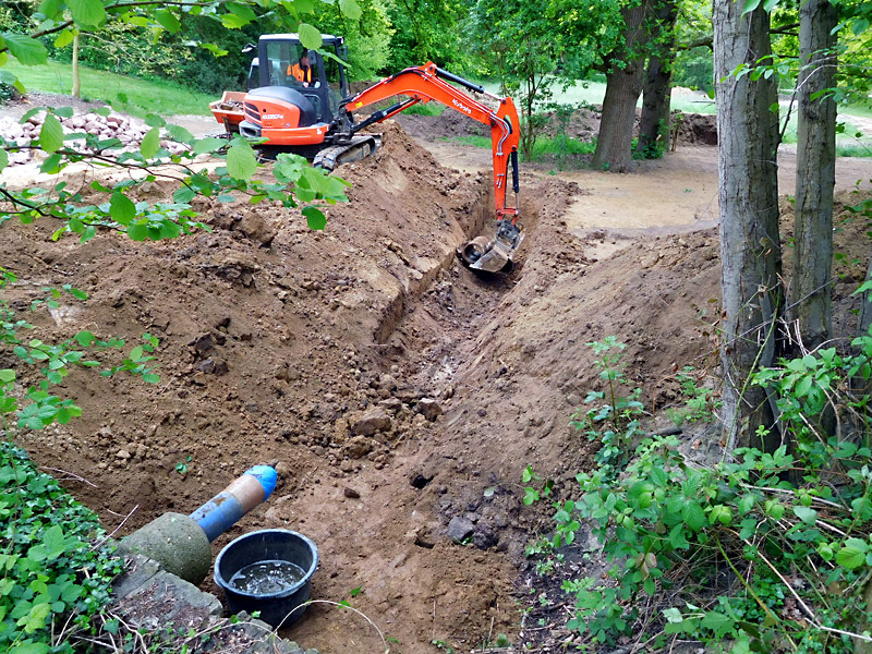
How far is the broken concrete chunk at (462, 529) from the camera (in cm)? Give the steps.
Opposite edges: (446, 529), (474, 529)
Physical size ≈ 19.9 cm
Size in pixels = 474 - 446 = 28 px
Focal length ≈ 660 px
Depth = focal length × physical size / size in pixels = 660 × 19.9 / 28 = 469.1 cm
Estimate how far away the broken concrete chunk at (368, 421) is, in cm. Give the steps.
Opposite edges: (350, 429), (390, 416)
Physical size ≈ 39.3 cm
Size in pixels = √((390 - 350)² + (429 - 416)²) = 42 px
Depth = focal length × physical size / size in pixels = 660 × 39.3 / 42 = 617.6 cm
